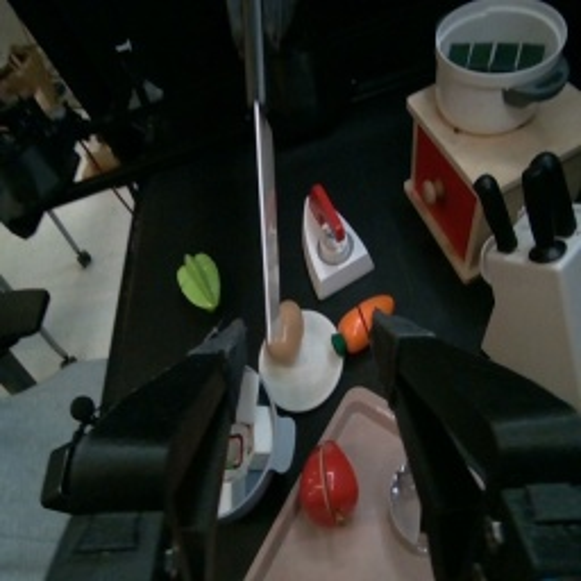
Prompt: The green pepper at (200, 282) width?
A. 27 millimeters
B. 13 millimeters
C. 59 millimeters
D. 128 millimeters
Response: C

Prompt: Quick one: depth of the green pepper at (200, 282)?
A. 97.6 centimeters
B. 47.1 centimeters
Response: B

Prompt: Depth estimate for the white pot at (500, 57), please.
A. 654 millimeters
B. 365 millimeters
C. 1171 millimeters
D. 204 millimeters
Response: B

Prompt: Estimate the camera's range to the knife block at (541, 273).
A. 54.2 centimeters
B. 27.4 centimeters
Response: B

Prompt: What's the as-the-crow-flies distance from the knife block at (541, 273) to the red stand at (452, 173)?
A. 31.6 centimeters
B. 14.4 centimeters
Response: B

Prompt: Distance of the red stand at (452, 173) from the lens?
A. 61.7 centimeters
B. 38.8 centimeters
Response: B

